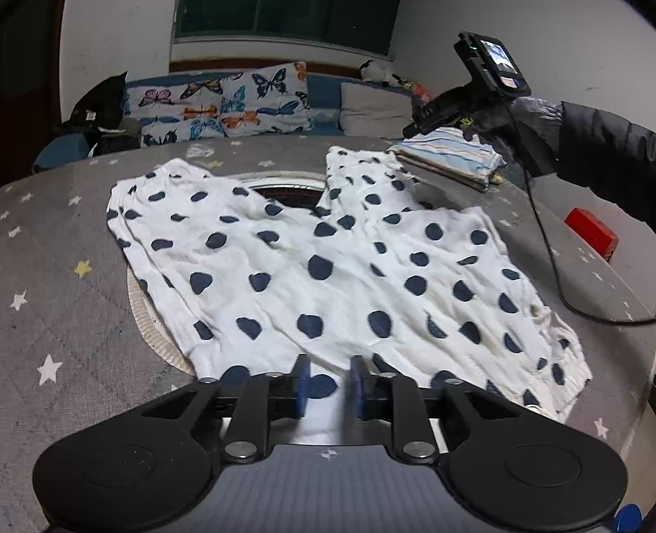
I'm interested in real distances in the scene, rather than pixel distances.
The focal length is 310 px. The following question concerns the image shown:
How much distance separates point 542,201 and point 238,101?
6.729ft

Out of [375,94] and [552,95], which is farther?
[375,94]

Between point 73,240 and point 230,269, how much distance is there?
197 millimetres

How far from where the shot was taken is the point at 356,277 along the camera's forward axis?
9.23 inches

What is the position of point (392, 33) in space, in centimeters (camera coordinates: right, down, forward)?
(65.5, -269.8, 234.6)

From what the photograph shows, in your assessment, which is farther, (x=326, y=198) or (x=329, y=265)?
(x=326, y=198)

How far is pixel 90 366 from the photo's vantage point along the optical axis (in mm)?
153

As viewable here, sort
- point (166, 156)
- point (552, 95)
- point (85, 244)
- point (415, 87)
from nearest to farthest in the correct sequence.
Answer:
1. point (85, 244)
2. point (166, 156)
3. point (552, 95)
4. point (415, 87)

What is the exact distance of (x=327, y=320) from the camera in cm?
20.7

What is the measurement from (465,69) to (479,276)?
2.54 m

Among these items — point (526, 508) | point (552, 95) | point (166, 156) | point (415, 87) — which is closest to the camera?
point (526, 508)

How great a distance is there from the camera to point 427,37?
201.7cm

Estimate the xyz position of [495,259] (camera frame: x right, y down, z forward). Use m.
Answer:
(0.166, -0.028, 0.275)

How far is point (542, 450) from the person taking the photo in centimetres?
4.9

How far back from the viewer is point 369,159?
0.47 meters

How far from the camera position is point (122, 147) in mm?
1098

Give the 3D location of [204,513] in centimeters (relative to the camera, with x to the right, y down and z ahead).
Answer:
(-2.1, 3.9, 3.8)

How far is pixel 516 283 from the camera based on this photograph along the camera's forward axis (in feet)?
0.83

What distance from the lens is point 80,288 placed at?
0.20 m

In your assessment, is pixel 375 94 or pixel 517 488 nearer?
pixel 517 488

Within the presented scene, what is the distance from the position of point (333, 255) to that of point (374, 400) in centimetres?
17.1

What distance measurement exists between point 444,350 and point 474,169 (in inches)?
17.17

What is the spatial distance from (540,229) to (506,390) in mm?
414
